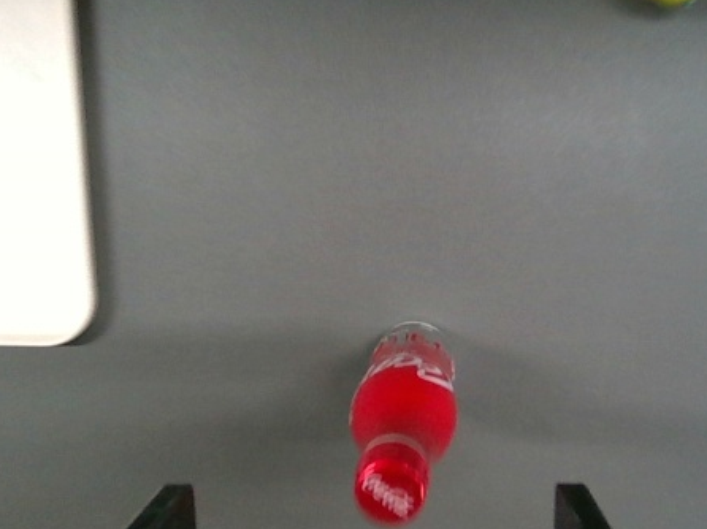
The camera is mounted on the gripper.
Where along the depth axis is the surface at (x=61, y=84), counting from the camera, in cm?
Roughly 39.8 cm.
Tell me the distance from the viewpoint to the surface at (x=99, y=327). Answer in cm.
Roughly 41.2 cm.
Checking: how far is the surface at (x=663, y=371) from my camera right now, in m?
The camera is 0.368 m from the surface at (x=663, y=371).
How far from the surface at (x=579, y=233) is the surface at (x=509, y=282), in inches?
~2.1 in
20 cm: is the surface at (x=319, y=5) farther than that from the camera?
Yes.
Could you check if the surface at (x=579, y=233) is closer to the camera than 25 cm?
No.
